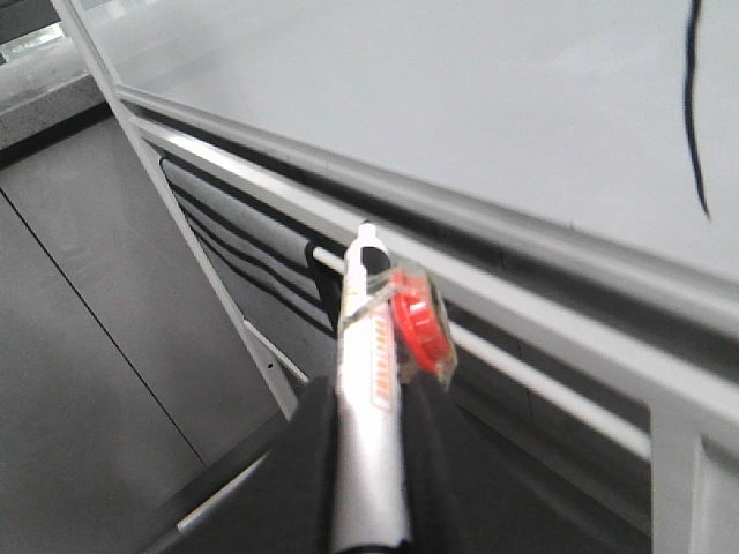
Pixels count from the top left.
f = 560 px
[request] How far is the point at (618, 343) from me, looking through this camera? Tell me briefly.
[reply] Close to 0.23 meters.
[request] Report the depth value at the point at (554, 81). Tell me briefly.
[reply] Roughly 0.19 meters from the viewpoint.
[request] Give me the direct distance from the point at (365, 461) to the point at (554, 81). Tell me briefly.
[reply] ~0.15 meters
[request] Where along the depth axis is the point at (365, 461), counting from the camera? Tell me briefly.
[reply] Somewhere near 0.09 meters.
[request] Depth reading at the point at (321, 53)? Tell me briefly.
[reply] 0.29 meters from the camera.
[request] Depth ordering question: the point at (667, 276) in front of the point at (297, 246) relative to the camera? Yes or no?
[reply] Yes.
